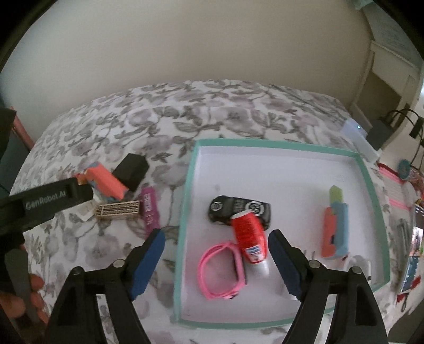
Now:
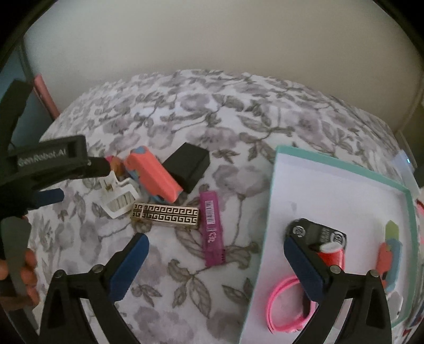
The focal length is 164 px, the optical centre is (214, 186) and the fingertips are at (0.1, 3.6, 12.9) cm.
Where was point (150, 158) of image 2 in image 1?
[102, 169]
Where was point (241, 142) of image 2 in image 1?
[174, 144]
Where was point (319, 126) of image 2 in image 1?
[249, 115]
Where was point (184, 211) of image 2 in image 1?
[129, 204]
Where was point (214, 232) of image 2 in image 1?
[151, 217]
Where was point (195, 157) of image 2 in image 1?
[134, 163]
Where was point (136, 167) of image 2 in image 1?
[94, 178]
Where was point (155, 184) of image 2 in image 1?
[107, 188]
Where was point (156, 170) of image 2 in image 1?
[107, 178]
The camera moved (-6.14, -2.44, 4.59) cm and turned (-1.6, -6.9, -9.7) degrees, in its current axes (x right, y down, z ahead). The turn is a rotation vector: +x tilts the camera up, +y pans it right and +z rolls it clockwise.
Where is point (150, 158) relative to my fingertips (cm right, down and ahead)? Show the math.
Same point in image 1: (102, 169)
Lens distortion: too large to triangulate
Estimated depth ≈ 15.6 cm
Right of the camera ≈ -6.6 cm
Down from the camera ≈ -2.9 cm
Offset = (right, down, depth) − fingertips = (-6.6, -2.9, 15.6) − (0.1, 3.6, 12.9) = (-6.7, -6.5, 2.7) cm
Between the fingers? no
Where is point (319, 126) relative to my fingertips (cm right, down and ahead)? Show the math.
Same point in image 1: (249, 115)
Lens distortion: too large to triangulate
Estimated depth ≈ 22.9 cm
Right of the camera ≈ 18.4 cm
Down from the camera ≈ -10.5 cm
Offset = (right, down, depth) − fingertips = (18.4, -10.5, 22.9) − (0.1, 3.6, 12.9) = (18.3, -14.1, 10.0) cm
Between the fingers? no
